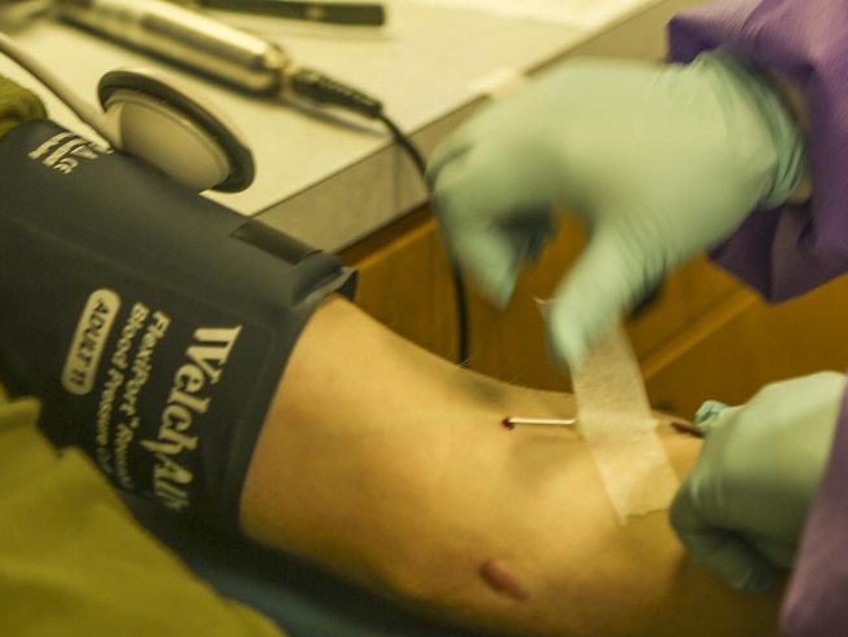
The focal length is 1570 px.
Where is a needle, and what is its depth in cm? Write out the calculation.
Pixel: (576, 421)
Edge pixels: (501, 419), (705, 433)
Size in pixels = sqrt((705 - 501)**2 + (433 - 419)**2) = 204 px
Real size ~ 7.4 cm
Depth = focal length * real size / size in pixels = 1570 * 7.4 / 204 = 57.0 cm
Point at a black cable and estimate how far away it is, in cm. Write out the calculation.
Pixel: (376, 111)
Edge pixels: (314, 69), (469, 355)
Size in pixels = sqrt((469 - 314)**2 + (355 - 69)**2) = 325 px
Real size ~ 14.1 cm
Depth = focal length * real size / size in pixels = 1570 * 14.1 / 325 = 68.1 cm
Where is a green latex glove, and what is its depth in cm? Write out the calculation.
Pixel: (613, 178)
Edge pixels: (445, 238), (790, 116)
Size in pixels = sqrt((790 - 445)**2 + (238 - 116)**2) = 366 px
Real size ~ 12.8 cm
Depth = focal length * real size / size in pixels = 1570 * 12.8 / 366 = 54.9 cm
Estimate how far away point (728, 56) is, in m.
0.582
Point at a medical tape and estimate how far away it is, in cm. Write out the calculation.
Pixel: (622, 429)
Edge pixels: (599, 344), (646, 512)
Size in pixels = sqrt((646 - 599)**2 + (512 - 344)**2) = 174 px
Real size ~ 6.1 cm
Depth = focal length * real size / size in pixels = 1570 * 6.1 / 174 = 55.0 cm
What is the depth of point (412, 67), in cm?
74.2
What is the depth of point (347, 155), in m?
0.661
